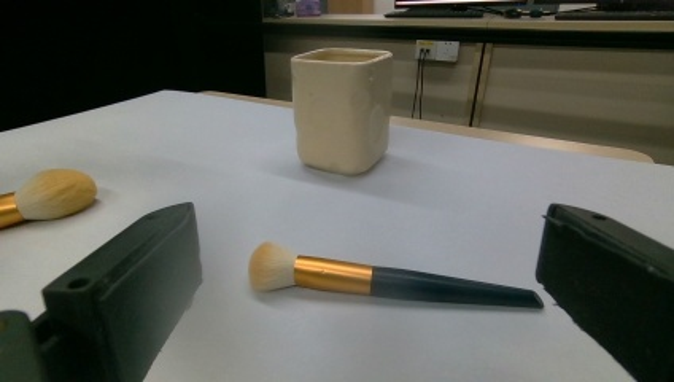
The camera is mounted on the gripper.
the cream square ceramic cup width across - 9.3 cm
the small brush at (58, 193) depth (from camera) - 27.6 cm
